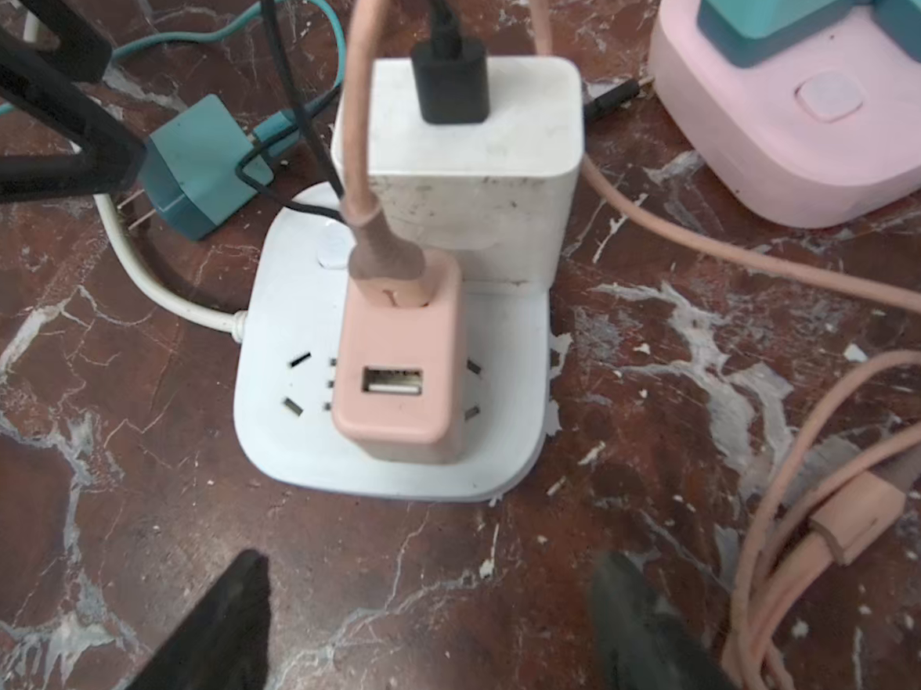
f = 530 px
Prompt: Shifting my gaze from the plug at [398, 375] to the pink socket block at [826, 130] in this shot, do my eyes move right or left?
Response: Right

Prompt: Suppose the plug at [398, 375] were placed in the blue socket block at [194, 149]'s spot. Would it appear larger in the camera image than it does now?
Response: No

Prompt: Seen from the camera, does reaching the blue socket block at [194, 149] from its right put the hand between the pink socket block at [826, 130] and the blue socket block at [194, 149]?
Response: Yes

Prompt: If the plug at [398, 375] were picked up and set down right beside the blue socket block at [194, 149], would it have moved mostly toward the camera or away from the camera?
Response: Away from the camera

